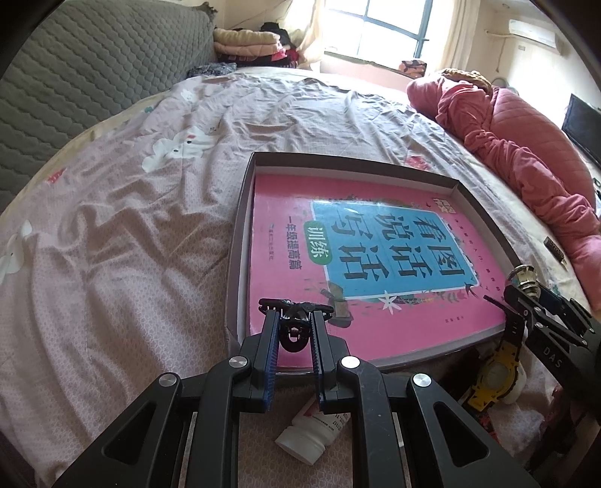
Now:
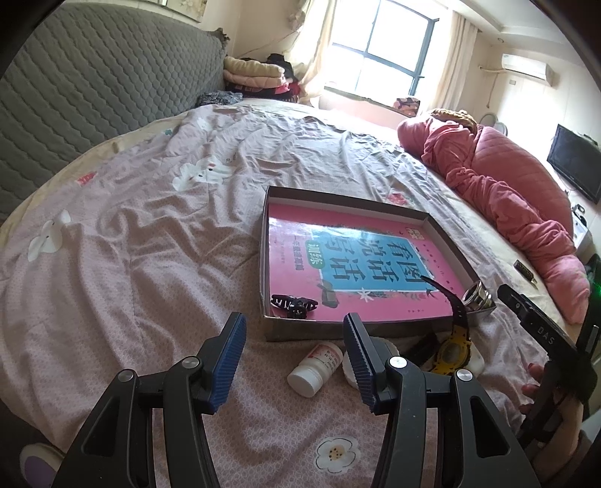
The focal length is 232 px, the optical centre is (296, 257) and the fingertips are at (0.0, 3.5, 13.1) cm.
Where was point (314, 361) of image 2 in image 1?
[311, 422]
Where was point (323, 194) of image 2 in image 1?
[328, 158]
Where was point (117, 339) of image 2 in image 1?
[70, 383]
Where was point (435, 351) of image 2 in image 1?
[477, 374]
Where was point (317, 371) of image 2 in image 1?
[315, 437]
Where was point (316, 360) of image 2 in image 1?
[315, 421]
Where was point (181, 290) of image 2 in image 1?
[130, 317]
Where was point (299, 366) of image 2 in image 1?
[290, 427]
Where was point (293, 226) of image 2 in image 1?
[287, 203]
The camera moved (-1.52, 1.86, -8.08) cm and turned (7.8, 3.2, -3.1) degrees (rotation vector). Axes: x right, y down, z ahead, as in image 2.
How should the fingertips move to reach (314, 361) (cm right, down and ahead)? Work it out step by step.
Same point in image 1: (311, 422)
Lens distortion: too large to triangulate
Estimated depth ≈ 16.6 cm
Right of the camera ≈ 1.3 cm
Down from the camera ≈ 8.0 cm
Offset = (right, down, depth) − fingertips = (1.3, 8.0, 16.6) − (0.0, 3.5, 13.1) = (1.3, 4.5, 3.5) cm
Is that point where the fingertips would close? no
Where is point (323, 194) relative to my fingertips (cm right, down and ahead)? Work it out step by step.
Same point in image 1: (328, 158)
Lens distortion: small
With the camera's turn undone = (328, 158) rotated by (-7.8, -3.2, 3.1) degrees = (318, 195)
Parallax in x = 318 − 323 = -5 px, too small to triangulate
Estimated depth ≈ 34.7 cm
Right of the camera ≈ 4.1 cm
Down from the camera ≈ -9.7 cm
Offset = (right, down, depth) − fingertips = (4.1, -9.7, 34.7) − (0.0, 3.5, 13.1) = (4.1, -13.2, 21.6) cm
Is that point where the fingertips would close? no
